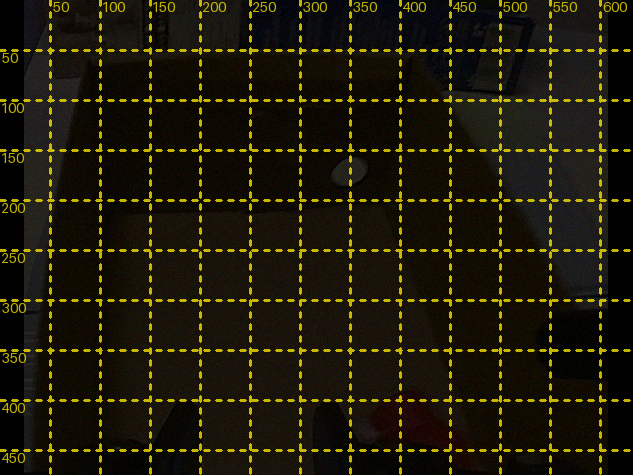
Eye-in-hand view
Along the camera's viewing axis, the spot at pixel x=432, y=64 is 0.604 meters out.
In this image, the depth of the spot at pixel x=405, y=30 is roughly 0.576 meters.
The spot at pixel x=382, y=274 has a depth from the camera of 0.421 meters.
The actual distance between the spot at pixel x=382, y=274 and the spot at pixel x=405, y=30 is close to 0.270 meters.
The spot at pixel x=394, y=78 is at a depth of 0.397 meters.
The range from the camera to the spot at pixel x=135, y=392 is 0.344 meters.
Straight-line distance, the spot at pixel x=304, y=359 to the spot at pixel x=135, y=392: 0.100 meters.
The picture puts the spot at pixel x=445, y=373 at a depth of 0.372 meters.
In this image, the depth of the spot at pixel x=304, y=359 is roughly 0.372 meters.
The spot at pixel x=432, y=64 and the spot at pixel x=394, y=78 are 0.227 meters apart.
